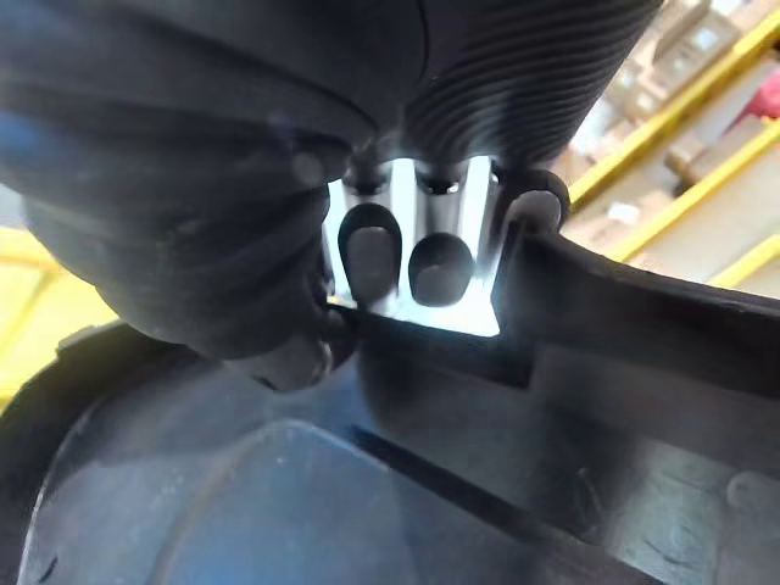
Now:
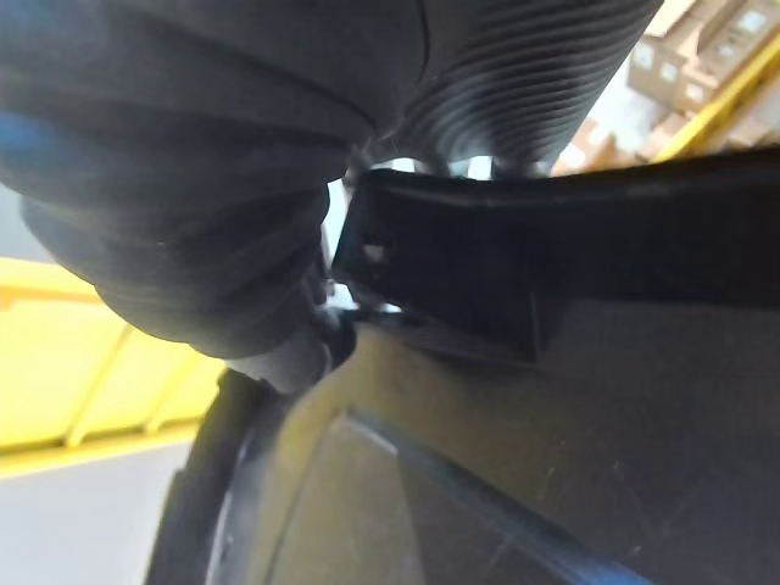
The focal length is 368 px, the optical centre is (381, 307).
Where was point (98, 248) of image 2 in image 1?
on the gripper
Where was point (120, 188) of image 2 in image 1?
on the gripper
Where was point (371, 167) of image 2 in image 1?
on the gripper
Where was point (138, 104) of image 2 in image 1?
on the gripper
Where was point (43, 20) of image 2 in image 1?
on the gripper
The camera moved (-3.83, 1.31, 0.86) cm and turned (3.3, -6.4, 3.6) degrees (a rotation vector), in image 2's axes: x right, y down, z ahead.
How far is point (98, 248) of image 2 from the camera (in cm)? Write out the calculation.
Match in image 1: it moves with the camera, so can't triangulate
Depth ≈ 4.4 cm
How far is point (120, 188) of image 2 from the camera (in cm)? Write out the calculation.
Match in image 1: it moves with the camera, so can't triangulate
Depth ≈ 3.7 cm
